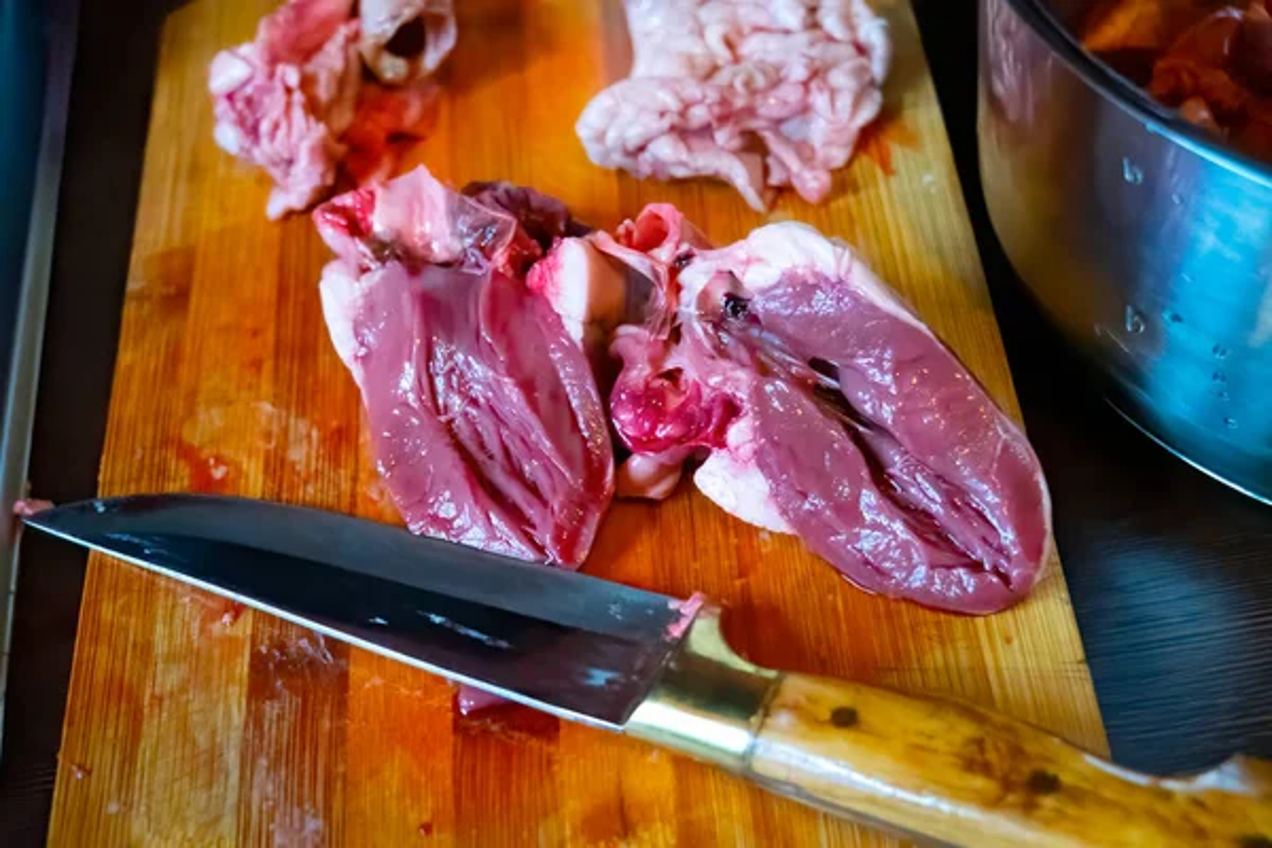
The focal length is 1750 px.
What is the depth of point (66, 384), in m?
0.510
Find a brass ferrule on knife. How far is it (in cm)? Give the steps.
Pixel: (707, 698)
Opposite edges: (687, 753), (719, 609)
Apparent span = sqrt((719 - 687)^2 + (753 - 609)^2) = 148 px
True span ≈ 3.4 cm
Depth = focal length * true span / apparent span = 1750 * 3.4 / 148 = 40.2 cm
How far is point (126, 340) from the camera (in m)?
0.507
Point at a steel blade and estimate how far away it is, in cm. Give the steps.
Pixel: (401, 596)
Opposite edges: (26, 520), (662, 660)
Apparent span = sqrt((662 - 26)^2 + (660 - 520)^2) = 651 px
True span ≈ 16.1 cm
Depth = focal length * true span / apparent span = 1750 * 16.1 / 651 = 43.3 cm
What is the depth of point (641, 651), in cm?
41.6
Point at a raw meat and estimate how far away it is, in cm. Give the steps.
Pixel: (832, 420)
Opposite edges: (637, 230), (1039, 573)
Apparent span = sqrt((1039 - 637)^2 + (573 - 230)^2) = 528 px
True span ≈ 13.7 cm
Depth = focal length * true span / apparent span = 1750 * 13.7 / 528 = 45.4 cm
